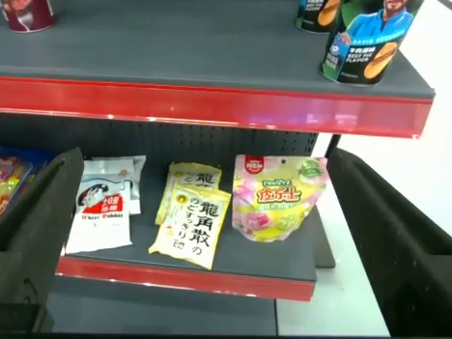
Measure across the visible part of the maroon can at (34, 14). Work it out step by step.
Physical size: about 6.3 cm
Opposite edges: (4, 14), (52, 14)
Size in pixels = 52 - 4 = 48 px
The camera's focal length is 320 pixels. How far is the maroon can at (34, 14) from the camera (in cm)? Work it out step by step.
Distance from the camera = focal length * physical size / size in pixels = 320 * 6.3 / 48 = 42.0 cm
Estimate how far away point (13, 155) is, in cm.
83.6
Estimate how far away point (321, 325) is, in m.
1.086
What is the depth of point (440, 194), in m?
1.494
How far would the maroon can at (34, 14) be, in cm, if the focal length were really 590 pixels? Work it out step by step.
Distance from the camera = focal length * physical size / size in pixels = 590 * 6.3 / 48 = 77.4 cm
